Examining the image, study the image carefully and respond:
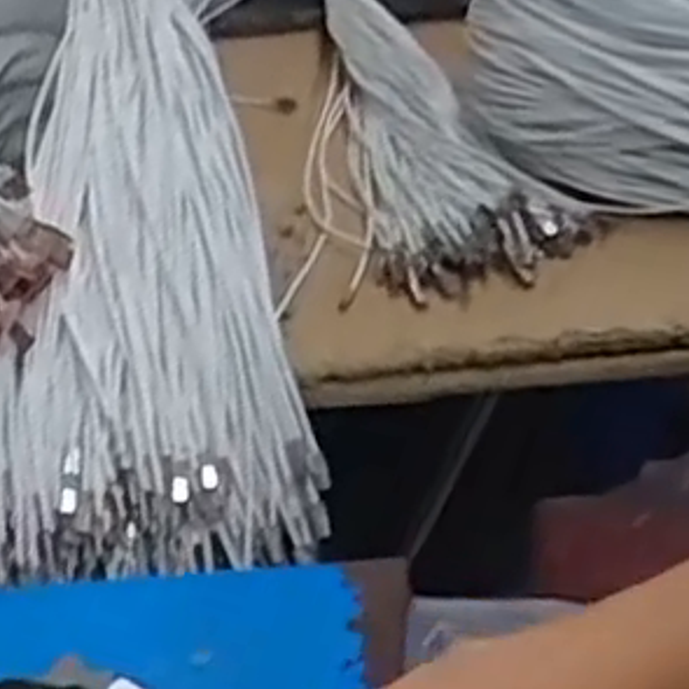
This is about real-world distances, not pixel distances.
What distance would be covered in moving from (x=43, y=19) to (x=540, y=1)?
353 mm

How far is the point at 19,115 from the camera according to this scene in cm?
102.7

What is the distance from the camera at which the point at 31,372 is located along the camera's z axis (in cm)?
73.1

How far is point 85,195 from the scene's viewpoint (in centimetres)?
78.3

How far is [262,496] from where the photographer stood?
765 mm

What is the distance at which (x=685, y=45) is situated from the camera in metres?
0.900

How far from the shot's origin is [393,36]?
44.70 inches

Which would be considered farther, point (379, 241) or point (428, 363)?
point (379, 241)

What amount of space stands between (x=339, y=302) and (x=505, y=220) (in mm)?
118

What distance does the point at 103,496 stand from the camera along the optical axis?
70.9 cm

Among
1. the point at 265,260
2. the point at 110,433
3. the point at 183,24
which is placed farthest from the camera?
the point at 183,24

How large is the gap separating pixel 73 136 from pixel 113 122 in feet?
0.099

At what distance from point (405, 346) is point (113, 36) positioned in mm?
264

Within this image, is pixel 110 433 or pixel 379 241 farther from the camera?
pixel 379 241

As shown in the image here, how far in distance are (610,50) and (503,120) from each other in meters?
0.084

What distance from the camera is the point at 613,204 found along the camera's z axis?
892mm

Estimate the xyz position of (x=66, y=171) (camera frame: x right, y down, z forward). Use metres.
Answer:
(-0.152, -0.094, 0.783)

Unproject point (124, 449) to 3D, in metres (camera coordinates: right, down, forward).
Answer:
(-0.114, 0.056, 0.718)

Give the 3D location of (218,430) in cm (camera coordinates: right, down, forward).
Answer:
(-6.9, 4.9, 75.9)

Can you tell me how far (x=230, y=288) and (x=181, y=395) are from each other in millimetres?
86

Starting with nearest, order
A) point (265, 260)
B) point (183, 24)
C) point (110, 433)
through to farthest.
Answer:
point (110, 433) < point (265, 260) < point (183, 24)

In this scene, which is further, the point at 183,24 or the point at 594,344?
the point at 183,24

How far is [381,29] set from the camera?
1.143m
